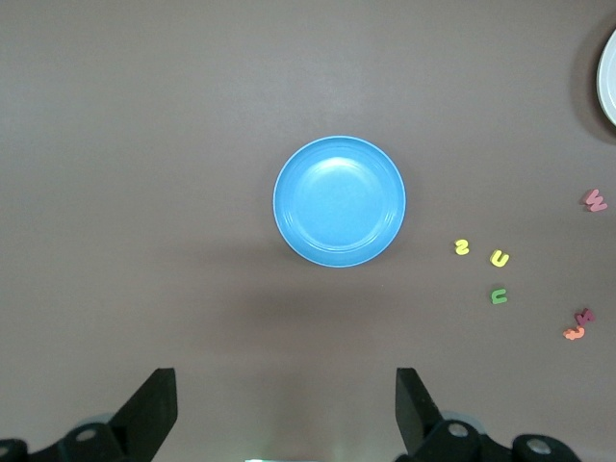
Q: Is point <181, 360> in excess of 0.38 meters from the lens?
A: yes
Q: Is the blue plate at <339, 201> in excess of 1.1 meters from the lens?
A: no
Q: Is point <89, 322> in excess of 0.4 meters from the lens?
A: yes
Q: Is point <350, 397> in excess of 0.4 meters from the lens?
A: yes
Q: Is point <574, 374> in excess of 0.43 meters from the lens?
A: yes
